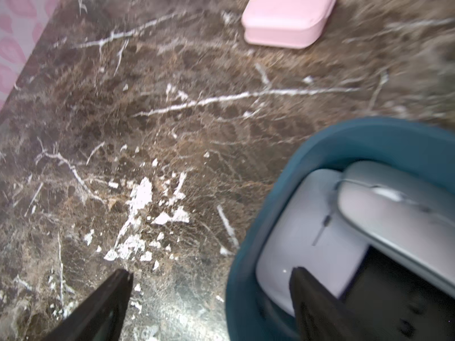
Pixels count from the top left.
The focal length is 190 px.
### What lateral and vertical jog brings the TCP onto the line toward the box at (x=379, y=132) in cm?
Move 10.7 centimetres to the right and 5.5 centimetres up to align with the box at (x=379, y=132).

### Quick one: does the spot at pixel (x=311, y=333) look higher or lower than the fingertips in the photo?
The spot at pixel (x=311, y=333) is lower in the photo.

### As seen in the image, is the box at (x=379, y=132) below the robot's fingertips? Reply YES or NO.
NO.

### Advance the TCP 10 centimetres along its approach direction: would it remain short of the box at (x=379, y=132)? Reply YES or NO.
NO

